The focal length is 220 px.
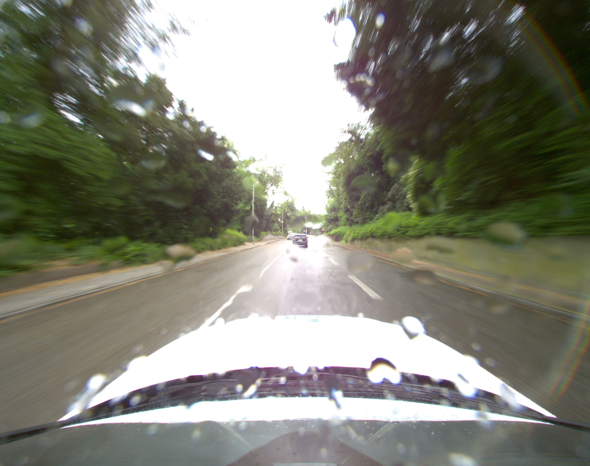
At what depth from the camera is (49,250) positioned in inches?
313

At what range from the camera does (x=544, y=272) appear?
557cm

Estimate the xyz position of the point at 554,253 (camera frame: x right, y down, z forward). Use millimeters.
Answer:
(6241, 524, 5392)

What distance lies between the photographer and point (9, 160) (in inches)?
254

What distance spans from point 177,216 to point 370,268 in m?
12.2

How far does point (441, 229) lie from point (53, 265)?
1489 centimetres

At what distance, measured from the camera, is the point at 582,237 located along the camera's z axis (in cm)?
487

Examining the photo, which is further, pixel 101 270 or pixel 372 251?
pixel 372 251

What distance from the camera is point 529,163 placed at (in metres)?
5.65

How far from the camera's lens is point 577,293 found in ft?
16.2

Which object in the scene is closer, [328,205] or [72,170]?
[72,170]

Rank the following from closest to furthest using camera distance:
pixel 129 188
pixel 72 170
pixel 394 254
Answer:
pixel 72 170
pixel 129 188
pixel 394 254

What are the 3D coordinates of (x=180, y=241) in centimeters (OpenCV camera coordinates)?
(-818, 64, 1524)

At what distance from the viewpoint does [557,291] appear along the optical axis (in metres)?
5.30

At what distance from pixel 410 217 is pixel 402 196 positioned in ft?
11.1

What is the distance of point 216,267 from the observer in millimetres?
11457

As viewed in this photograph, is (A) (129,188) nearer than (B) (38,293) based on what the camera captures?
No

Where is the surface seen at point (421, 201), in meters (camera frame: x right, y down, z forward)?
(6.48, -1.56, 11.65)

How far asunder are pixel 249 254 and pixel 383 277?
39.5 ft

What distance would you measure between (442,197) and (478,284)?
3.63m

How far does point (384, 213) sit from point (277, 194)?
43808mm

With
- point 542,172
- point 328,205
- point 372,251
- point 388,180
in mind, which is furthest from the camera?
point 328,205

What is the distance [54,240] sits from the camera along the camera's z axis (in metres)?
9.20
